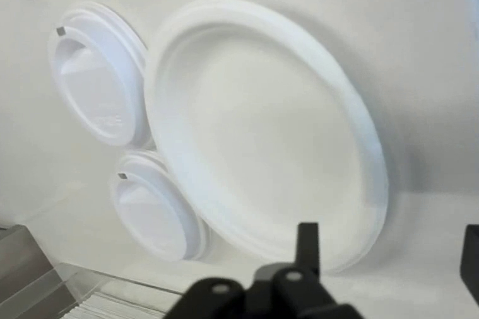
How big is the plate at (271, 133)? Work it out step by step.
Actual size ≈ 14.8 cm
Edges: (183, 9), (350, 265)
Apparent size = √((350 − 183)² + (265 − 9)²) = 306 px
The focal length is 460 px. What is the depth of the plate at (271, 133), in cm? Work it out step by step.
Depth = focal length × actual size / apparent size = 460 × 14.8 / 306 = 22.2 cm
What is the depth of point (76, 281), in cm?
54.2
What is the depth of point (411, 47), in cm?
17.7
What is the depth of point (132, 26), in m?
0.254
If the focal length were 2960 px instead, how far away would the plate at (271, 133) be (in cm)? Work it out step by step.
Depth = focal length × actual size / apparent size = 2960 × 14.8 / 306 = 143.2 cm
